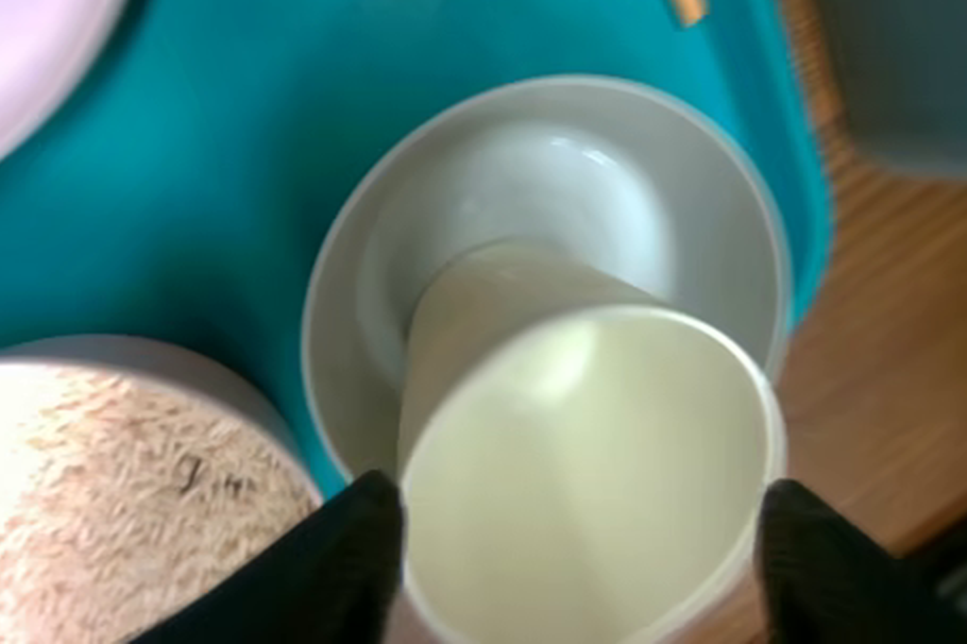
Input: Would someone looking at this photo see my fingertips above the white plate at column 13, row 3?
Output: no
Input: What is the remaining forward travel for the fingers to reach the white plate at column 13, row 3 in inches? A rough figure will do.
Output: 3 inches
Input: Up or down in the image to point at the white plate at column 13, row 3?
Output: up
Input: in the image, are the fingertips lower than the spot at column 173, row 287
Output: yes
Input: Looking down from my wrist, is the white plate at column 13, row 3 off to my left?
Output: yes
